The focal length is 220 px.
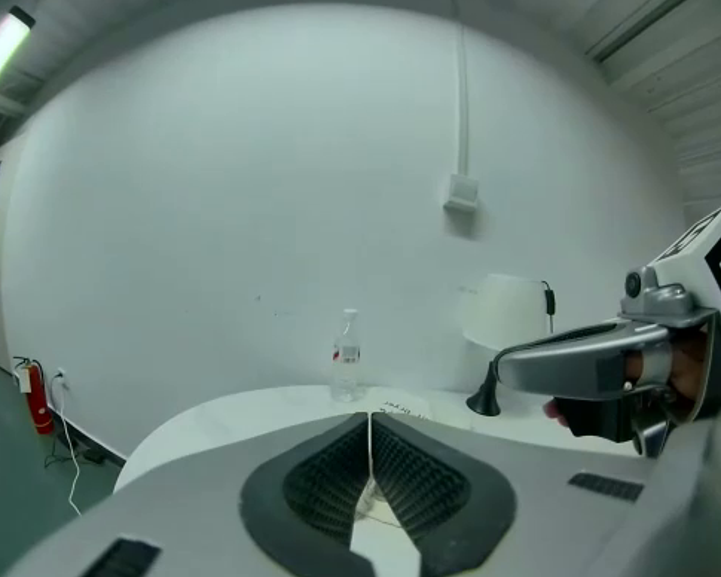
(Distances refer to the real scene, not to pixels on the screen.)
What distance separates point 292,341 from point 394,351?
0.960 feet

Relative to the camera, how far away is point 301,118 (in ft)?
1.927

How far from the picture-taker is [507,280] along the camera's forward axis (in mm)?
460

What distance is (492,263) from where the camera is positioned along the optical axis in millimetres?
614

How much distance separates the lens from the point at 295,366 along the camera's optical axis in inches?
23.99

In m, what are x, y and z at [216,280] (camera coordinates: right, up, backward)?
(-0.423, 0.029, -0.601)

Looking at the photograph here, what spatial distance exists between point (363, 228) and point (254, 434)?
54.6 cm

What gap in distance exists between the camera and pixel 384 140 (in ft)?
1.953

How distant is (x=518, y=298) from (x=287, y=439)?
533 millimetres

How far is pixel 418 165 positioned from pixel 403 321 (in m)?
0.452

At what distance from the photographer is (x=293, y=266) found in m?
0.604

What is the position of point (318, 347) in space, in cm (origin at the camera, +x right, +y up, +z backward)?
(-11.7, -16.4, -60.9)

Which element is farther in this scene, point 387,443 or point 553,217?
point 553,217

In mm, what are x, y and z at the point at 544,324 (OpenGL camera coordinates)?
(436, -80, -434)

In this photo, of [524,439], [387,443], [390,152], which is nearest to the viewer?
[387,443]

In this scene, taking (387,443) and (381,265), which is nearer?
(387,443)

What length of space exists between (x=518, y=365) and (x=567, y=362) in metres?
0.028

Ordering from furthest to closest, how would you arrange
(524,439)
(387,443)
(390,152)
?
(390,152) > (524,439) > (387,443)

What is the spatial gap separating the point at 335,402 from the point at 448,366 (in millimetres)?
346

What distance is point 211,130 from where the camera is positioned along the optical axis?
581 mm

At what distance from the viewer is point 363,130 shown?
0.593m

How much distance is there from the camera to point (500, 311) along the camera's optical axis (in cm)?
45.7
